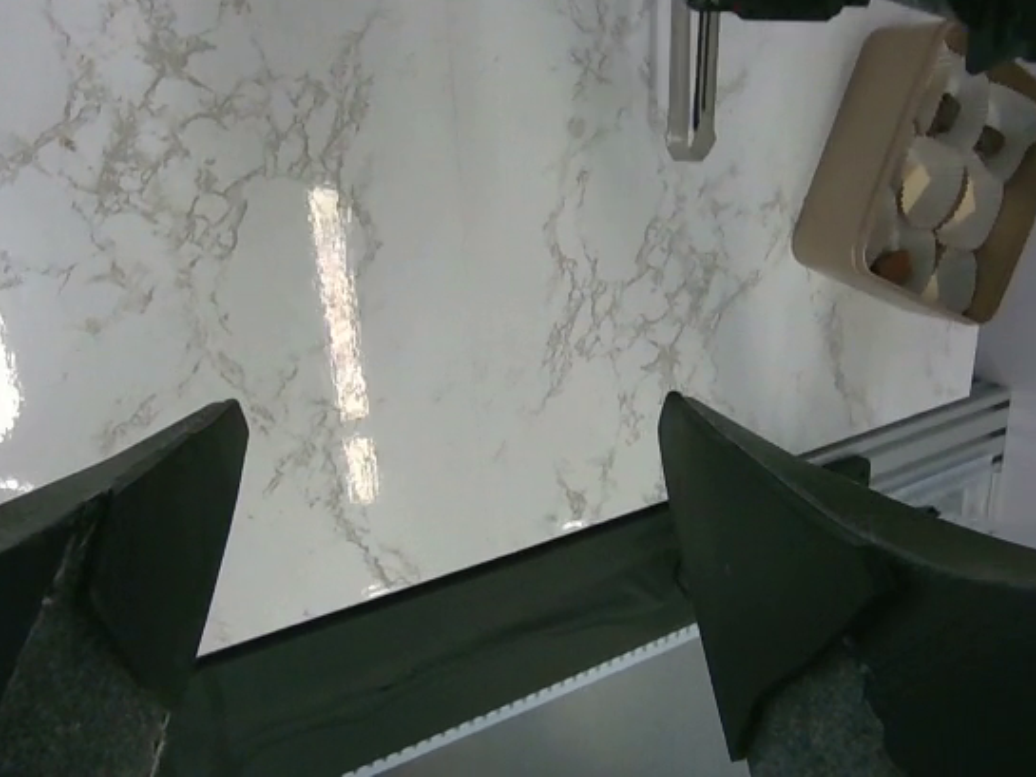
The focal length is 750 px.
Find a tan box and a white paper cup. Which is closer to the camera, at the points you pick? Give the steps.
Tan box: pixel (873, 132), depth: about 51.6 cm
White paper cup: pixel (966, 230), depth: about 59.8 cm
Depths: 51.6 < 59.8
Closer to the camera: tan box
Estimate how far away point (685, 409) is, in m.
0.133
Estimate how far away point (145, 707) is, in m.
0.103
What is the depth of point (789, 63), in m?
0.518
